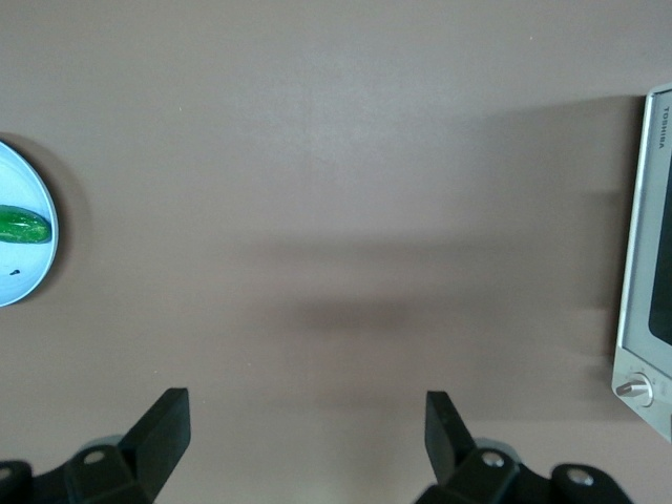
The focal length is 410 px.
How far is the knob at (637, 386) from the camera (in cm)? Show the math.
True span: about 3.1 cm
Edge pixels: (632, 398), (643, 374)
Apparent span = sqrt((643 - 632)^2 + (398 - 374)^2) = 26 px
Distance from the camera = focal length * true span / apparent span = 410 * 3.1 / 26 = 48.9 cm
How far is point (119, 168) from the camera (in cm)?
50.2
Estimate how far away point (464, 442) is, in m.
0.106
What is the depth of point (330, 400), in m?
0.549
